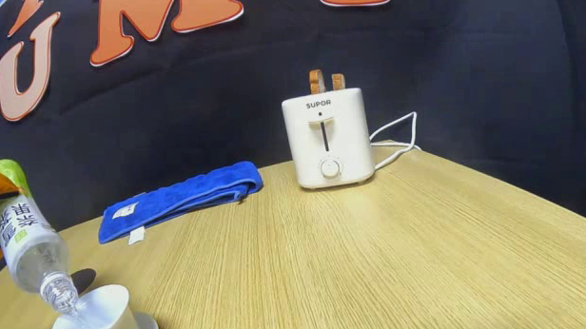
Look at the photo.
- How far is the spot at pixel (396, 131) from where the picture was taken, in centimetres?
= 74.2
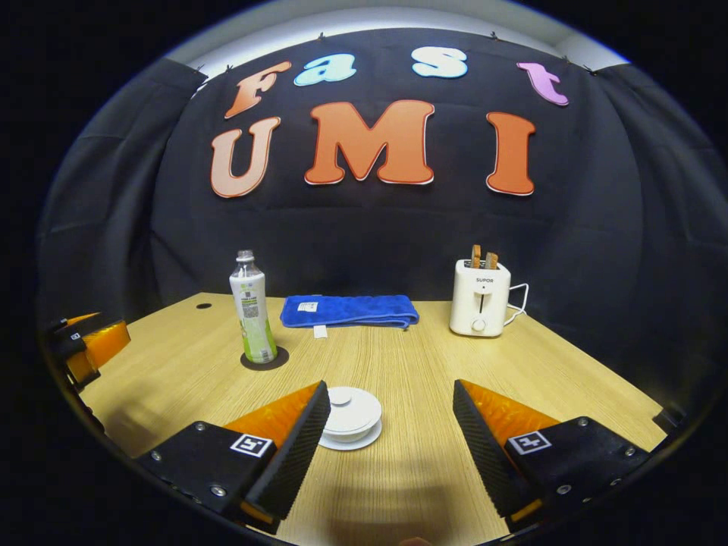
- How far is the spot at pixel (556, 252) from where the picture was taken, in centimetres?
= 62.1
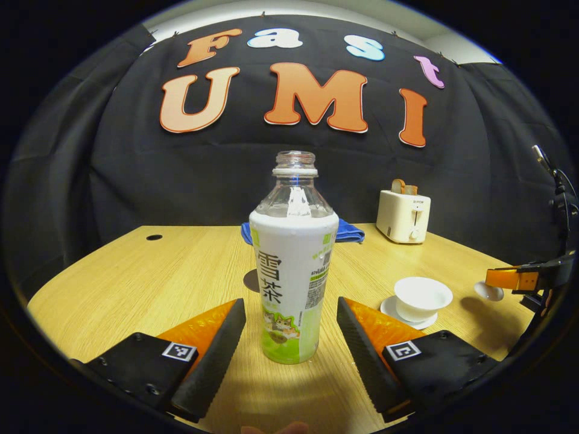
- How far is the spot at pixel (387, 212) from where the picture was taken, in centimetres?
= 56.6
